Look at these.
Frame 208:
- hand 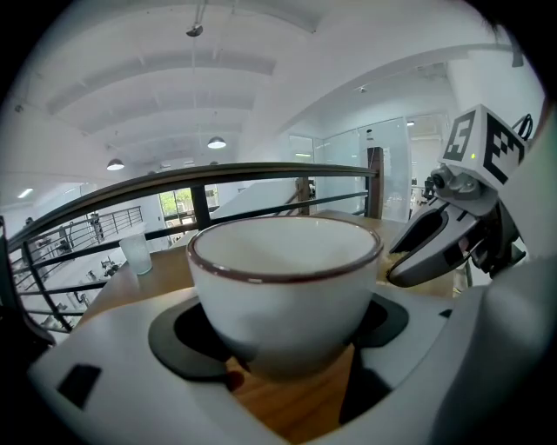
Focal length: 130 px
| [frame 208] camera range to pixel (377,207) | 53.0 inches |
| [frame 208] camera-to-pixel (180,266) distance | 11.5 inches |
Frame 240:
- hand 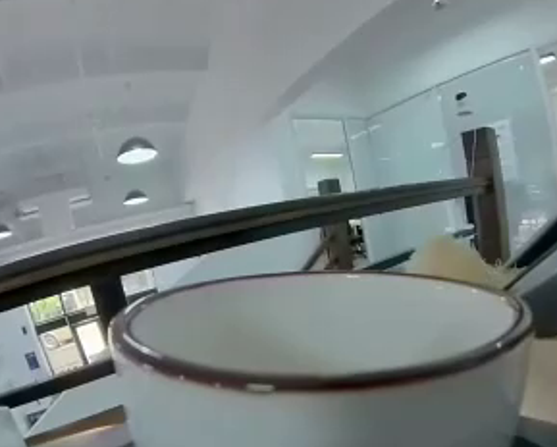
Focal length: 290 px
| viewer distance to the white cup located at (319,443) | 1.4 inches |
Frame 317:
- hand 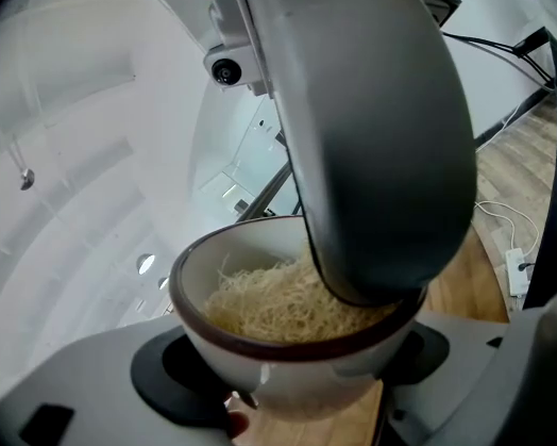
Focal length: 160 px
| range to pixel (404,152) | 1.1 inches |
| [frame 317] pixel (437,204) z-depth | 1.1 inches |
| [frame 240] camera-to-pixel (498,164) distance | 54.0 inches |
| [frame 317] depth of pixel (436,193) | 1.1 inches |
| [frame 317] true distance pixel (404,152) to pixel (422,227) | 0.7 inches |
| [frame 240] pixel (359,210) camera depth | 33.1 inches |
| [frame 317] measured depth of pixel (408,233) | 1.2 inches |
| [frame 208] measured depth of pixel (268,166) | 24.3 inches |
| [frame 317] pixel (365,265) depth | 1.5 inches |
